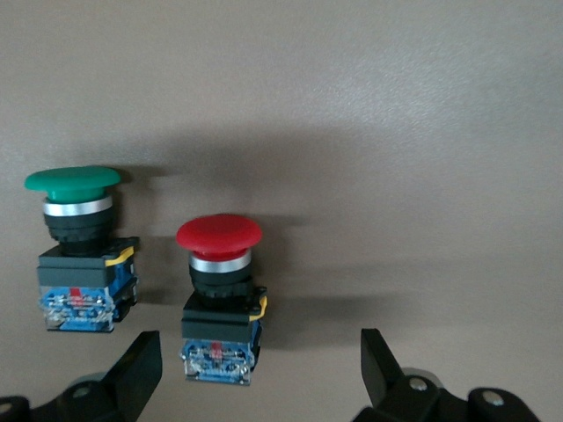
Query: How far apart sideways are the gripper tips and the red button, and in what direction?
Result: left 0.7 inches
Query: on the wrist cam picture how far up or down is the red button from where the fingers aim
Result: up 2.0 inches
